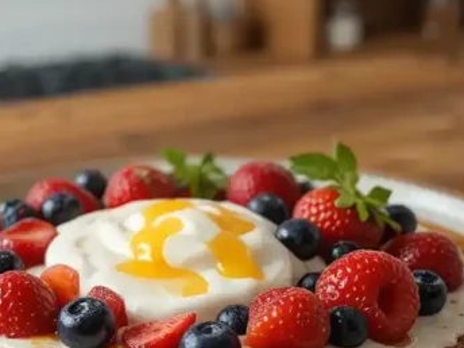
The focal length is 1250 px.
<question>Estimate how far the strawberry at pixel (374, 293) lies from the surface at (82, 337) in the physical scene.</question>
<answer>4.1 in</answer>
<question>How much distance separates the camera from the strawberry at pixel (374, 293)?</question>
<answer>17.6 in</answer>
<question>Range to the yellow honey swirl at pixel (171, 227)?</question>
<answer>19.3 in</answer>
<question>Find the depth of the surface at (200, 279).</question>
<answer>18.3 in</answer>
<question>What's the length of the vector from the yellow honey swirl at pixel (171, 227) to the surface at (350, 323)?</question>
<answer>3.4 in</answer>
<question>distance camera the surface at (82, 337)</question>
<answer>17.2 in</answer>
<question>Find the distance between the surface at (350, 323) and the camera.</question>
<answer>17.3 in</answer>
<question>How far is the surface at (331, 316) from me, looking through this camera?</question>
<answer>17.5 in</answer>
